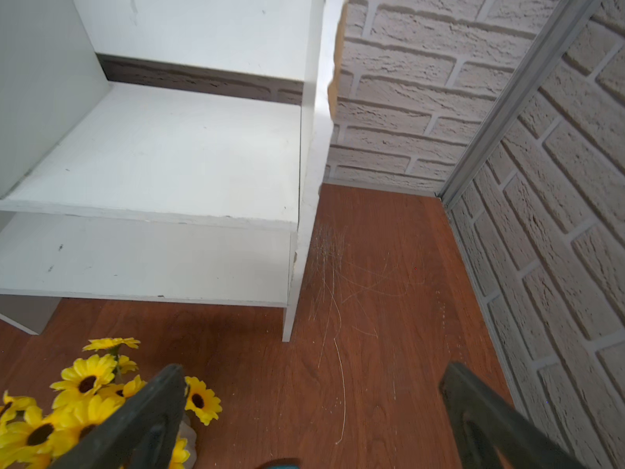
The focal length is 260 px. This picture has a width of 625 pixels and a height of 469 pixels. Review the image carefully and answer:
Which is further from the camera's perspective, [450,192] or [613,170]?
[450,192]

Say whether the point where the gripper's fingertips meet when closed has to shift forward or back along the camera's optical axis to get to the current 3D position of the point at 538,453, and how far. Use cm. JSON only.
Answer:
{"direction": "back", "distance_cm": 3.8}

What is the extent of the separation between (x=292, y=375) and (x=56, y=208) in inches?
11.57

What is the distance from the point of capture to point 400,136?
548mm

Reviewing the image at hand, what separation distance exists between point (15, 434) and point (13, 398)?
0.038 m

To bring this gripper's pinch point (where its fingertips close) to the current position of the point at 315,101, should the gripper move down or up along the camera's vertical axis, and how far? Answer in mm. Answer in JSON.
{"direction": "up", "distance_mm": 108}

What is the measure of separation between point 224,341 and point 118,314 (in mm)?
151

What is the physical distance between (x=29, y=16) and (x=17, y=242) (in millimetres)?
220

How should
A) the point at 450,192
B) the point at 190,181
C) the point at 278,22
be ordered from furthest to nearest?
the point at 450,192
the point at 278,22
the point at 190,181

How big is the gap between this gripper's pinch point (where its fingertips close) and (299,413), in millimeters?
279

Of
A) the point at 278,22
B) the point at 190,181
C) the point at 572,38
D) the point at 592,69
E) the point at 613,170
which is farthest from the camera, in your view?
the point at 572,38

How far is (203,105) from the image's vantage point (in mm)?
251

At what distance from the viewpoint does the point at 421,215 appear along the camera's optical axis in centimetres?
56.7

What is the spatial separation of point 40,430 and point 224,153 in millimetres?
210

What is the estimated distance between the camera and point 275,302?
0.920 feet

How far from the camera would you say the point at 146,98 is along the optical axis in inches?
9.71

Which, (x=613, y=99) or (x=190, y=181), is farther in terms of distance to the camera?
(x=613, y=99)

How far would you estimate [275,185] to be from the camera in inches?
7.84

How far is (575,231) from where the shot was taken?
351 millimetres

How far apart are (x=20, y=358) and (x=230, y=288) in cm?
28.3

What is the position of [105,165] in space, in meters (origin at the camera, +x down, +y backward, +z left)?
(-0.046, -0.191, 0.149)

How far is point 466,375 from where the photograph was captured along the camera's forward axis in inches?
3.30

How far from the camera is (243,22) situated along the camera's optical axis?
0.694 ft

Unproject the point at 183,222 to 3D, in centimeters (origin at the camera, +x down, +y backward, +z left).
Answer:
(-0.8, -18.0, 8.7)

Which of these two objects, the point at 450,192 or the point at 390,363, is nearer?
the point at 390,363

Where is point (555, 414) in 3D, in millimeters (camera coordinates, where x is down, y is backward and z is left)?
(226, -350, -329)

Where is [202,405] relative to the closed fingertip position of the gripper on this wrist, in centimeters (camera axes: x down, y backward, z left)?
(7.9, -12.0, 9.2)
